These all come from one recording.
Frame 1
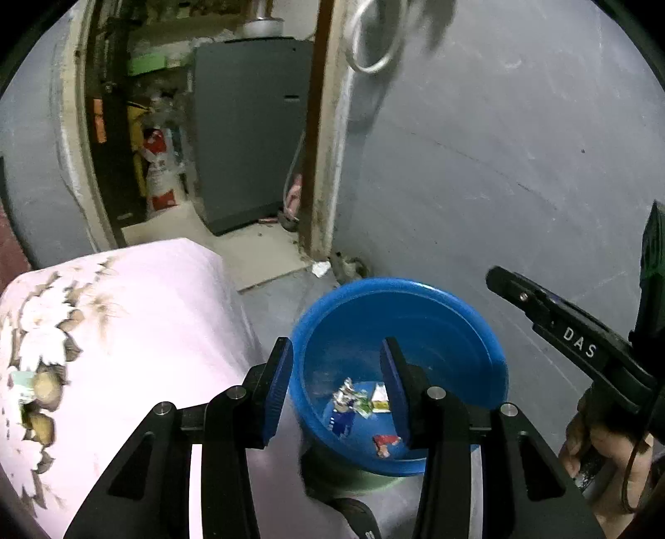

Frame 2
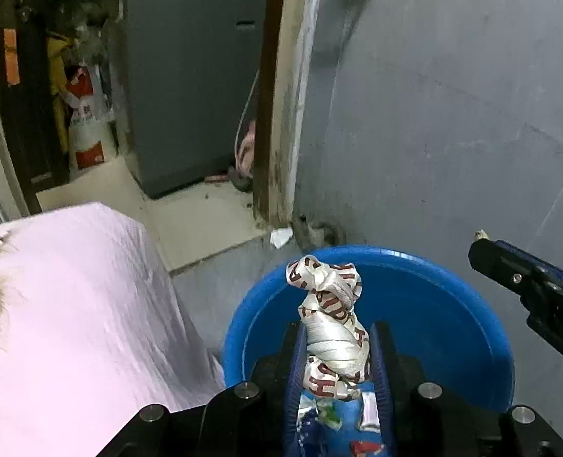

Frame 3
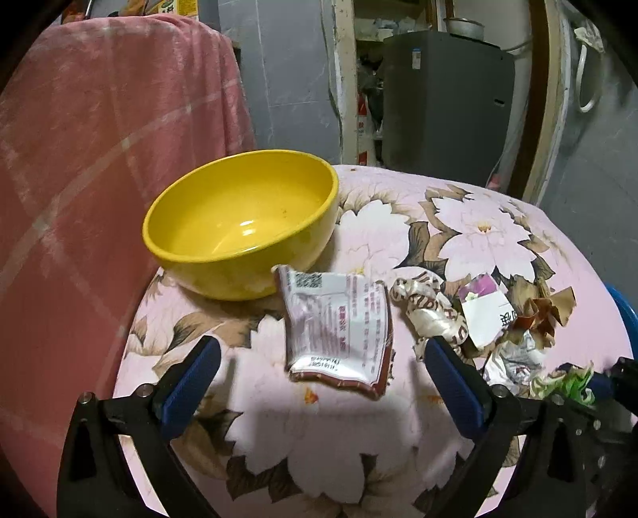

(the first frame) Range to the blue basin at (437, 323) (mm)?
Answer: Approx. 366 millimetres.
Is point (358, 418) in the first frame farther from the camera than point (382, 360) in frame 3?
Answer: Yes.
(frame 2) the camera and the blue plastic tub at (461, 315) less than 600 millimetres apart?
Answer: Yes.
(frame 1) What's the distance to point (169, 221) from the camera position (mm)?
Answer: Approx. 1138 millimetres.
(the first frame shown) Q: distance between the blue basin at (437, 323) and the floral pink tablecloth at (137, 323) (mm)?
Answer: Approx. 377 millimetres.
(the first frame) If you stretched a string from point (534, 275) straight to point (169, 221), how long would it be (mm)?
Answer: Approx. 1530 millimetres.
